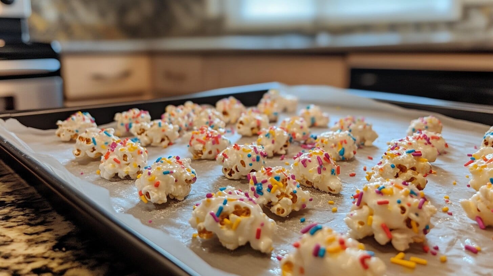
Tell me the distance from the viewpoint to the drawer handle located at column 112, row 76. In meters, please. 2.97 m
Range to the wooden cabinet located at column 105, row 76? In meters, please. 2.94 m
I need the length of the drawer handle located at column 112, row 76. In meters, please. 0.18 m
